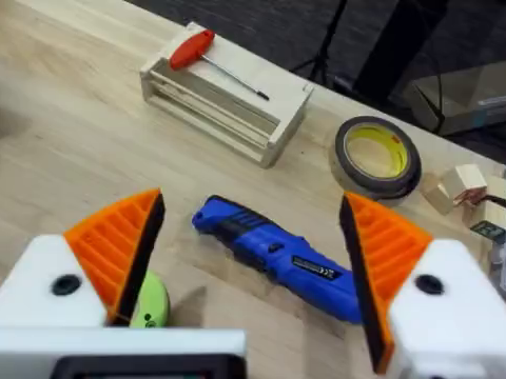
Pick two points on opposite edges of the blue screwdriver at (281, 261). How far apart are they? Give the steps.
True size ≈ 5.1 cm
Edges: (271, 279), (297, 236)
Size in the image = √((297 - 271)² + (279 - 236)²) = 50 px
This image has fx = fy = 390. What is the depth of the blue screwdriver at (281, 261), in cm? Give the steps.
Distance from the camera = focal length × true size / size in the image = 390 × 5.1 / 50 = 39.8 cm
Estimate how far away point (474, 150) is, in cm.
167.9
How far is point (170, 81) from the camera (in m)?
0.457
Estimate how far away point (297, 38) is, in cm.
190.4
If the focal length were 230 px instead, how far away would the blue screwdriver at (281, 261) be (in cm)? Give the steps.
Distance from the camera = focal length × true size / size in the image = 230 × 5.1 / 50 = 23.5 cm
